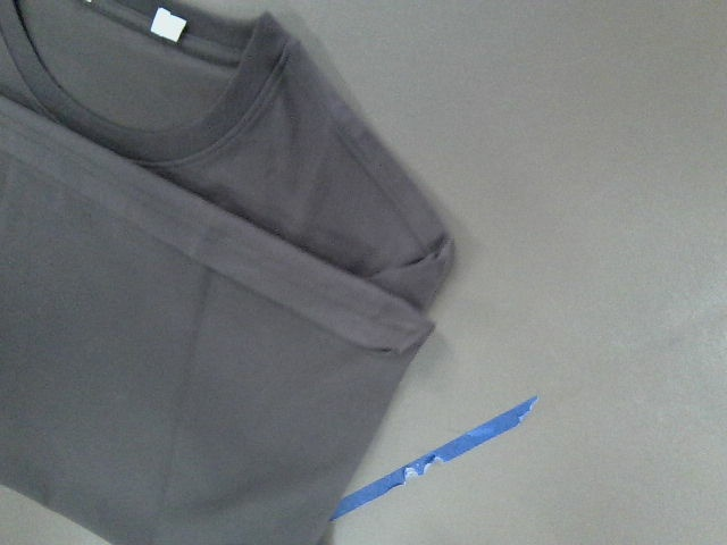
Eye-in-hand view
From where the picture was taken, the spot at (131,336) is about 13.9 inches away.
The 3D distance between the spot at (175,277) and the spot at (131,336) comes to 2.3 inches.
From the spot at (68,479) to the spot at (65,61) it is 11.6 inches.
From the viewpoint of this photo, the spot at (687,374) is 10.8 inches away.
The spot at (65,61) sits 12.3 inches from the camera.
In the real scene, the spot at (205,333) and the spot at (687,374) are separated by 11.0 inches, point to point.
